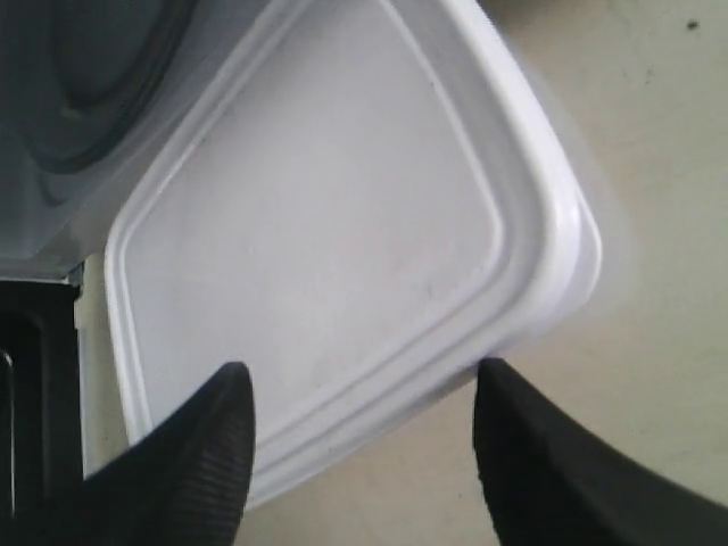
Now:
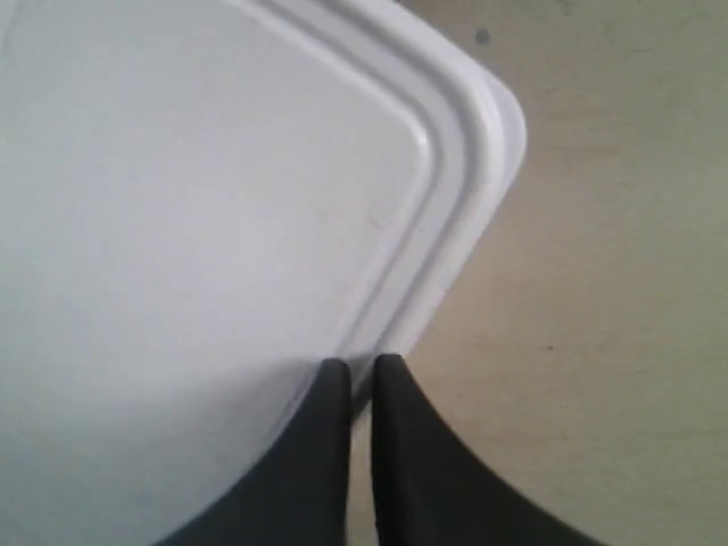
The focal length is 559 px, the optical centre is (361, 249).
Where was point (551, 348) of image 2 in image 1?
hidden
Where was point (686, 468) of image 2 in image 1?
out of view
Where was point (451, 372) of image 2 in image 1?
hidden
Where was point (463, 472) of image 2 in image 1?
on the gripper
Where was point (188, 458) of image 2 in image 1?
out of view
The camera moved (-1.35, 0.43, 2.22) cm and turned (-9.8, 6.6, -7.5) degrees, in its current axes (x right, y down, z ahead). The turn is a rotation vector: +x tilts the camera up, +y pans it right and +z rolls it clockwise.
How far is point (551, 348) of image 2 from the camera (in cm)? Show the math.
Match in image 1: hidden, so can't triangulate
Estimated depth ≈ 15.5 cm
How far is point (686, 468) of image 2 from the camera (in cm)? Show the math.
Match in image 1: out of view, so can't triangulate
Estimated depth ≈ 13.5 cm
